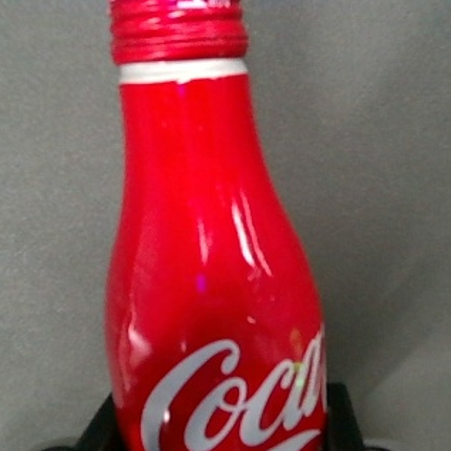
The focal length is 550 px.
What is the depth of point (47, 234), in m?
0.141
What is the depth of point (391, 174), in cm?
14.5
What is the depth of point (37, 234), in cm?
14.1
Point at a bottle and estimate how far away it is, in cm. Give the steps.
Pixel: (215, 330)
Edge pixels: (111, 260), (305, 260)
Apparent size = 305 − 111 = 194 px
Real size ≈ 4.0 cm
Depth = focal length × real size ÷ apparent size = 550 × 4.0 ÷ 194 = 11.3 cm
